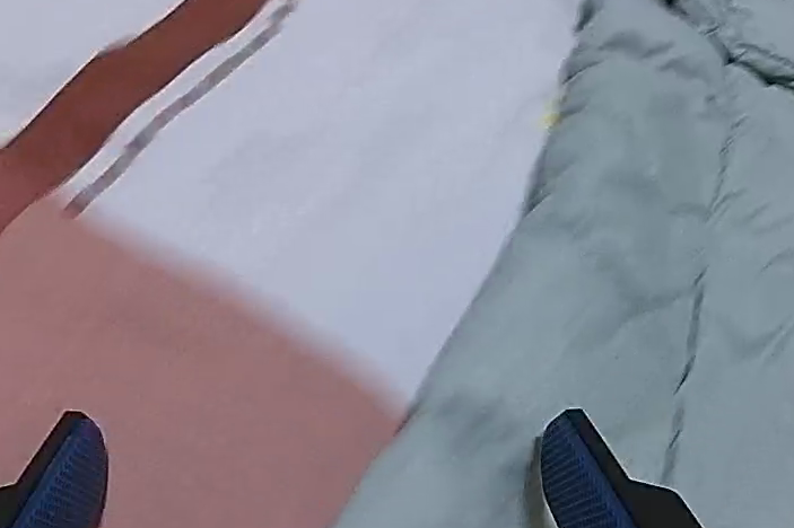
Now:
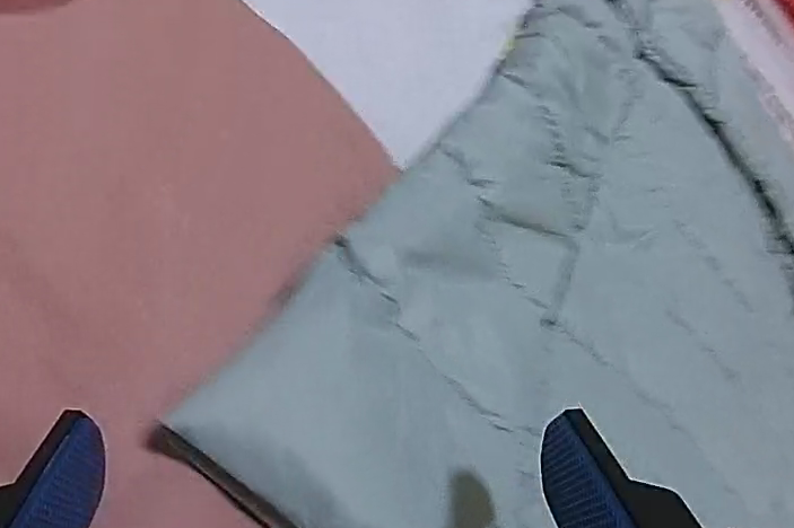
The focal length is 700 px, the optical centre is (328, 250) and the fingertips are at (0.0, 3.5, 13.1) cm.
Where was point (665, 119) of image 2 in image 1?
[777, 141]
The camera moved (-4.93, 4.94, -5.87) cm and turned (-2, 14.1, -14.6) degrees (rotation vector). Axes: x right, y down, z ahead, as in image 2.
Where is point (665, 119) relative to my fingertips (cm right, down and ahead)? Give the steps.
Same point in image 1: (777, 141)
Lens distortion: too large to triangulate
Depth by eye ~ 29.3 cm
Right of the camera ~ 15.6 cm
Down from the camera ~ -6.1 cm
From the fingertips = (right, down, depth) - fingertips = (15.6, -6.1, 29.3) - (0.0, 3.5, 13.1) = (15.6, -9.6, 16.2) cm
Would closing now pinch that exact spot? no
